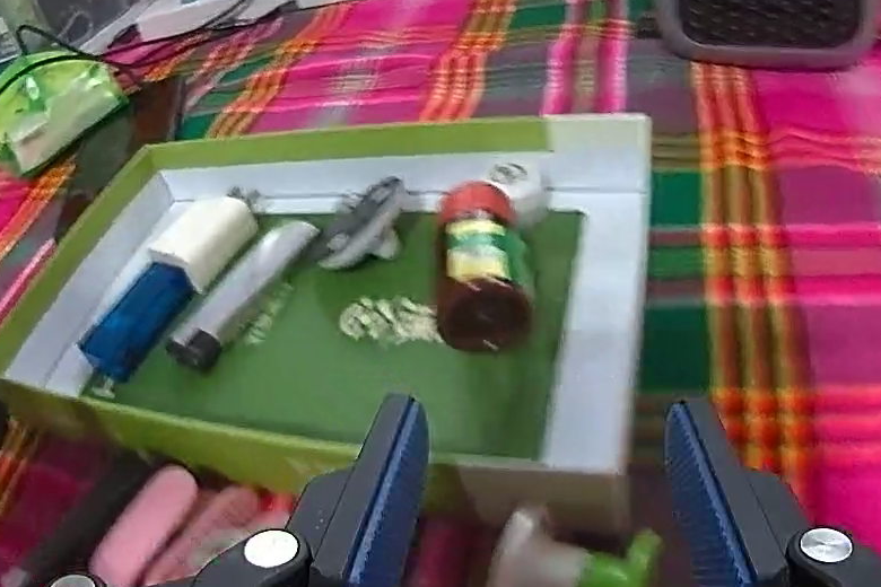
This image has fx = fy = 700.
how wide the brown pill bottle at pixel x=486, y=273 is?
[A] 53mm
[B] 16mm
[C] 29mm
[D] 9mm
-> [C] 29mm
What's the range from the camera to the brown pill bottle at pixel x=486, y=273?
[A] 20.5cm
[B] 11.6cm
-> [A] 20.5cm
